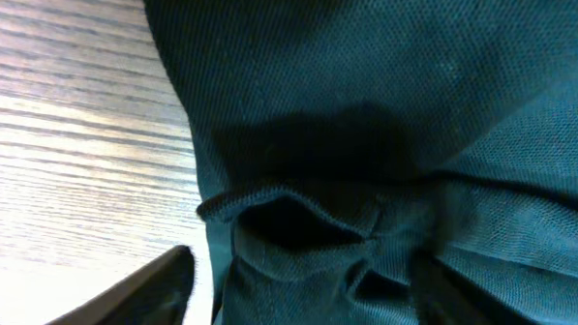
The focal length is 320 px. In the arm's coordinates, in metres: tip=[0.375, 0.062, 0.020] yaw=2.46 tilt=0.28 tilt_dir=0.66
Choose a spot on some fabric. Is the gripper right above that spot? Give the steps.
Fabric: at (397, 98)
Going straight down, the gripper lands at: (302, 263)
Gap right in the image ≈ 0.023 m
Gap up in the image ≈ 0.043 m
Image right, in the arm's axes = (cos(yaw), sin(yaw)) = (cos(2.46), sin(2.46)) = (-0.777, 0.630)
Image up, in the arm's axes = (-sin(yaw), cos(yaw)) = (-0.630, -0.777)
Move = gap right × image right + gap up × image up = 0.023 × (-0.777, 0.630) + 0.043 × (-0.630, -0.777) = (-0.045, -0.019) m
Target = tip + move = (0.375, 0.062) + (-0.045, -0.019) = (0.330, 0.043) m
Distance to move = √((-0.045)² + (-0.019)²) = 0.049 m
Lined up (within 0.02 m)? 0.049 ≥ 0.02, so no
